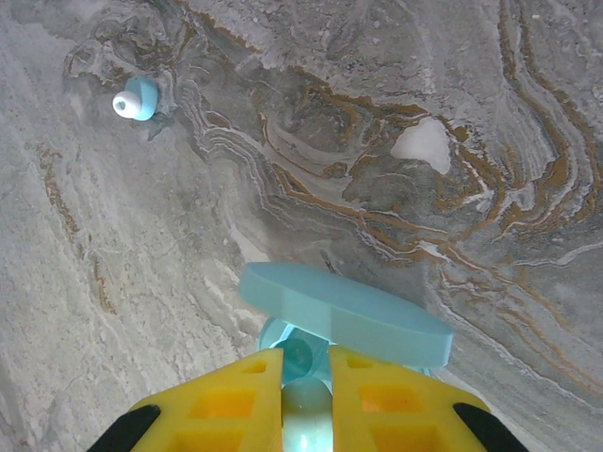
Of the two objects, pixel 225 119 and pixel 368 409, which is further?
pixel 225 119

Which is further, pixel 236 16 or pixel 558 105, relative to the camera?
pixel 236 16

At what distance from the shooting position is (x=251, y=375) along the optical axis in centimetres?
7.5

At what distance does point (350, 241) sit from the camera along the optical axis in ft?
0.45

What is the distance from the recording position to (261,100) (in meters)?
0.16

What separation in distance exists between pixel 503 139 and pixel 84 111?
218mm

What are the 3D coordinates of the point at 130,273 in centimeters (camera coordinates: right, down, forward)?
(-8.5, 2.3, 18.1)

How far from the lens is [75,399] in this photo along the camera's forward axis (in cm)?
18.6

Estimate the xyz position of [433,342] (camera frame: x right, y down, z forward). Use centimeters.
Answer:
(3.1, 2.7, 8.7)

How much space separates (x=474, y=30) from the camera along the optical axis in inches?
5.05

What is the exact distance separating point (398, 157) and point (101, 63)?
18.4cm

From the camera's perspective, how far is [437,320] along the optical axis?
110 mm

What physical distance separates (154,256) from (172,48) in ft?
0.35

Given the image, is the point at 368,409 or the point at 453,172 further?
the point at 453,172

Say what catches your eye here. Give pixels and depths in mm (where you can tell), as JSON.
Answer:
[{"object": "light blue earbud", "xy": [308, 414], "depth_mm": 83}, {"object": "light blue charging case", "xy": [284, 340]}]

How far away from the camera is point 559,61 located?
0.12 metres

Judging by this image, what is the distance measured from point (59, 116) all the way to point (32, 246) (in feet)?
0.26

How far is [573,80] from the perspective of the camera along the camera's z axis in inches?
4.49
